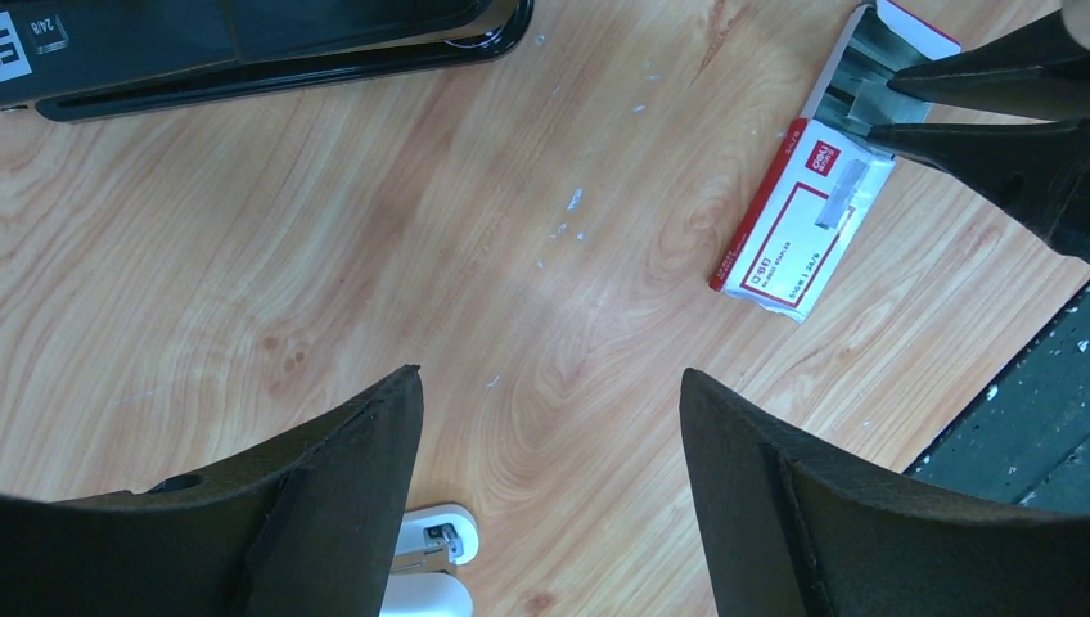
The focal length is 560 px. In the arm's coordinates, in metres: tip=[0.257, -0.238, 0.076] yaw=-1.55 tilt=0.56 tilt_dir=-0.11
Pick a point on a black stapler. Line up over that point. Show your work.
Black stapler: at (103, 58)
Going straight down, the gripper lands at: (534, 299)
Offset right in the picture ≈ -0.105 m
Offset up in the picture ≈ 0.077 m
Picture right, in the arm's axes = (cos(yaw), sin(yaw)) = (cos(-1.55), sin(-1.55)) = (0.021, -1.000)
Picture up, in the arm's axes = (-sin(yaw), cos(yaw)) = (1.000, 0.021)
Move = offset right × picture right + offset up × picture up = -0.105 × (0.021, -1.000) + 0.077 × (1.000, 0.021) = (0.075, 0.107) m
Target = tip + move = (0.257, -0.238) + (0.075, 0.107) = (0.332, -0.131) m
Distance to move = √(0.075² + 0.107²) = 0.131 m
Already lined up (within 0.02 m)? 0.131 ≥ 0.02, so no
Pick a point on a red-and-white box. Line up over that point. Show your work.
Red-and-white box: at (827, 176)
Going straight down, the gripper lands at: (534, 299)
Offset right in the picture ≈ 0.103 m
Offset up in the picture ≈ 0.049 m
Picture right, in the arm's axes = (cos(yaw), sin(yaw)) = (cos(-1.55), sin(-1.55)) = (0.021, -1.000)
Picture up, in the arm's axes = (-sin(yaw), cos(yaw)) = (1.000, 0.021)
Move = offset right × picture right + offset up × picture up = 0.103 × (0.021, -1.000) + 0.049 × (1.000, 0.021) = (0.051, -0.102) m
Target = tip + move = (0.257, -0.238) + (0.051, -0.102) = (0.308, -0.340) m
Distance to move = √(0.051² + (-0.102)²) = 0.114 m
Already lined up (within 0.02 m)? 0.114 ≥ 0.02, so no
